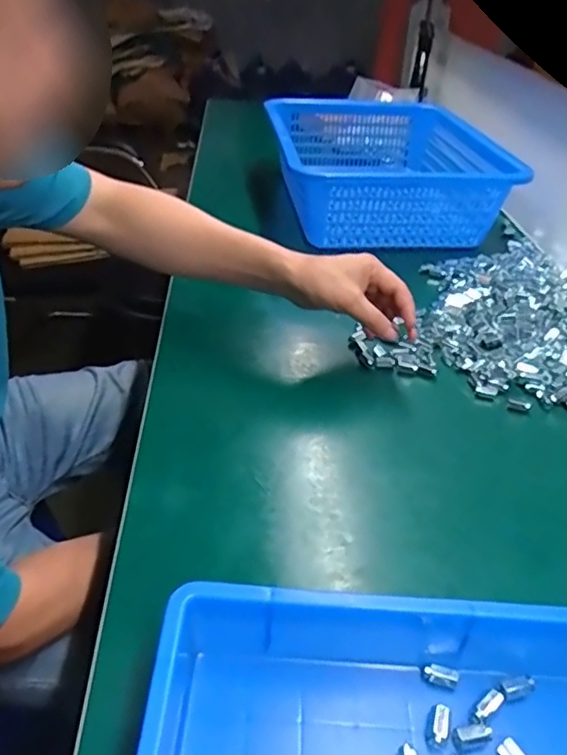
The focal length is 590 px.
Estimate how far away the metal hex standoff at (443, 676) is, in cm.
38.0
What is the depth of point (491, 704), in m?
0.361
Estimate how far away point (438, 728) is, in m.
0.351
